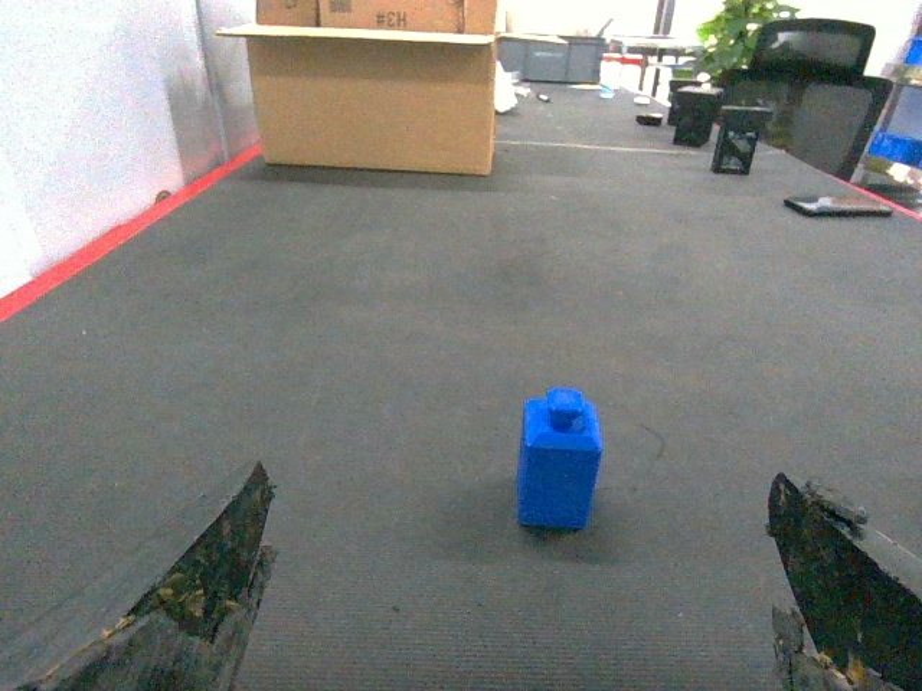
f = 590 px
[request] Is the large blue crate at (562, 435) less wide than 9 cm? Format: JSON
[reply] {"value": true}
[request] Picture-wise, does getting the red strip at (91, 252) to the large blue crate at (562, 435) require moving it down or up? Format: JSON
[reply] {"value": "down"}
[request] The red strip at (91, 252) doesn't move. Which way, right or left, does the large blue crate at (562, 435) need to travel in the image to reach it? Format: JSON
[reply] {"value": "left"}
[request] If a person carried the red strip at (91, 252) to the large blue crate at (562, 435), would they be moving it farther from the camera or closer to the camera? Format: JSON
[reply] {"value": "closer"}
